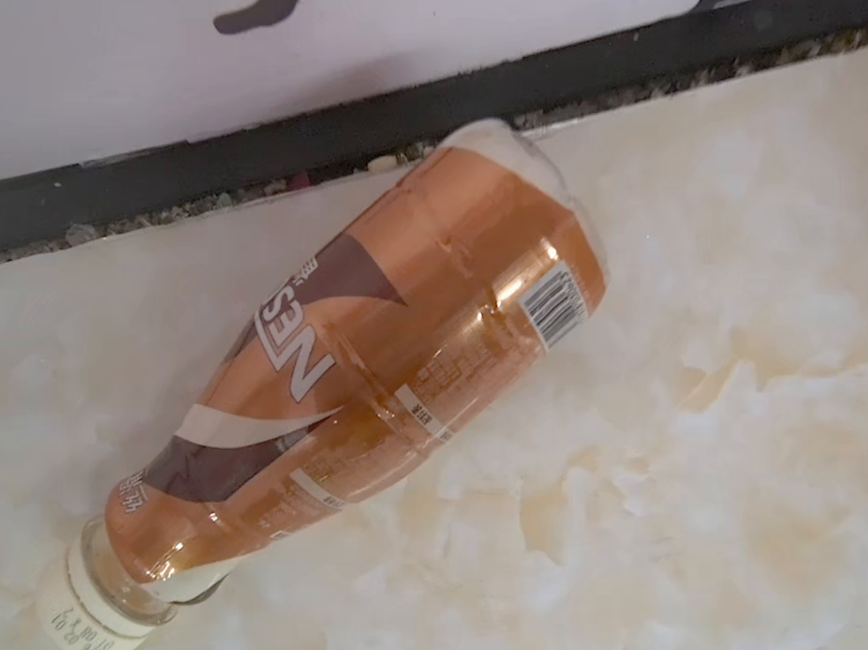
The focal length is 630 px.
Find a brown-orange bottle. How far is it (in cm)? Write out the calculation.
Pixel: (395, 340)
Edges: (53, 639), (565, 185)
Apparent size = √((565 - 53)² + (639 - 185)²) = 684 px
Physical size ≈ 16.5 cm
Depth = focal length × physical size / apparent size = 630 × 16.5 / 684 = 15.2 cm
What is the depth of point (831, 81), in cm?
21.8
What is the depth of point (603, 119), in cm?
21.7
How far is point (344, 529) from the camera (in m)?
0.191
